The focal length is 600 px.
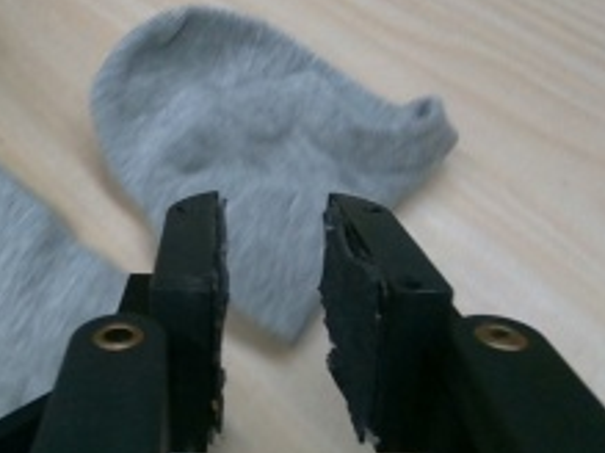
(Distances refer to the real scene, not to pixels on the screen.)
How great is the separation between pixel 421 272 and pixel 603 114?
0.153 metres

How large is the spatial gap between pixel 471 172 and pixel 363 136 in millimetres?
41

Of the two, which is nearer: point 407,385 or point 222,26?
point 407,385

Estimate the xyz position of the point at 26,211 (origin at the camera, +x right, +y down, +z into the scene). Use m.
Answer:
(-0.078, -0.004, 0.161)

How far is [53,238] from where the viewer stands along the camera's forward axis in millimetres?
161

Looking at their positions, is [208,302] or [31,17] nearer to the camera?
[208,302]

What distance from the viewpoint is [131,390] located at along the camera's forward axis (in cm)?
5.9

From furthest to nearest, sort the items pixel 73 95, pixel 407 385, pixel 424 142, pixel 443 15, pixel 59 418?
pixel 443 15, pixel 73 95, pixel 424 142, pixel 407 385, pixel 59 418

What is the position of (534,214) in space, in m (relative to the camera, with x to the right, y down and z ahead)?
(0.066, -0.004, 0.183)

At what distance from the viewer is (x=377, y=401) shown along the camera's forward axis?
0.077 metres

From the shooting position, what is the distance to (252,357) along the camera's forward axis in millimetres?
157

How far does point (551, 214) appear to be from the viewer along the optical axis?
0.184 metres

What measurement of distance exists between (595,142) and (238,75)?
4.39 inches

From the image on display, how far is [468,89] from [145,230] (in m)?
0.114

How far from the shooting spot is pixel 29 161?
0.178 metres

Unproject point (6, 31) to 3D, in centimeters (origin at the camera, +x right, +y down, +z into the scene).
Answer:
(-10.7, -7.1, 20.2)

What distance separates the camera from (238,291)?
0.499 feet

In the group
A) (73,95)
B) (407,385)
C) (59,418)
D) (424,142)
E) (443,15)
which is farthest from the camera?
(443,15)

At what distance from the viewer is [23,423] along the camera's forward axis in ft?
0.204

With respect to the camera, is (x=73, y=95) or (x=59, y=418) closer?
(x=59, y=418)

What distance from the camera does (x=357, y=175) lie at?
0.169 meters

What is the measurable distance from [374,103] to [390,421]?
12.3 centimetres

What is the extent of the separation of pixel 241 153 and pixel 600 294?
0.341 feet
